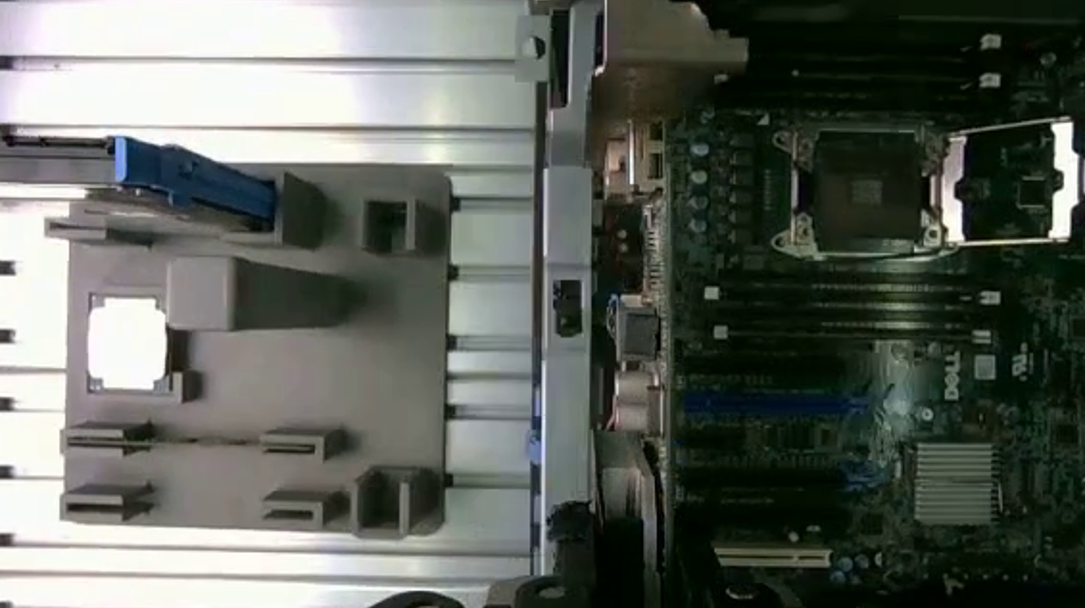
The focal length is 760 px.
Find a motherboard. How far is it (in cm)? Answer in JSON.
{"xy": [892, 288], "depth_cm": 41.1}
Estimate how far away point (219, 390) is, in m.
0.431
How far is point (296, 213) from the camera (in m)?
0.402
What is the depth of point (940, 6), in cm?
39.0
